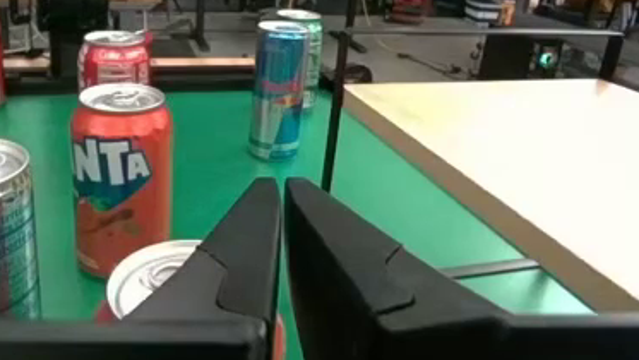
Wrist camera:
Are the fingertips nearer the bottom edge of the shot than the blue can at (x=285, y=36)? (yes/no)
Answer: Yes.
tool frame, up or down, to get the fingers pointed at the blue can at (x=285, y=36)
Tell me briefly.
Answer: Shift down.
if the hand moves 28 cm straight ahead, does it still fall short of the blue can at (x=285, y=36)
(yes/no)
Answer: yes
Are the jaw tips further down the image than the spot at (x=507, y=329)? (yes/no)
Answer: No.
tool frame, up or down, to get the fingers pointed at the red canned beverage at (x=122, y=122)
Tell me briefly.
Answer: The gripper should go down.
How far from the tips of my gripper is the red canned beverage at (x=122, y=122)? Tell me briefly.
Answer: Estimated at 23.9 cm.
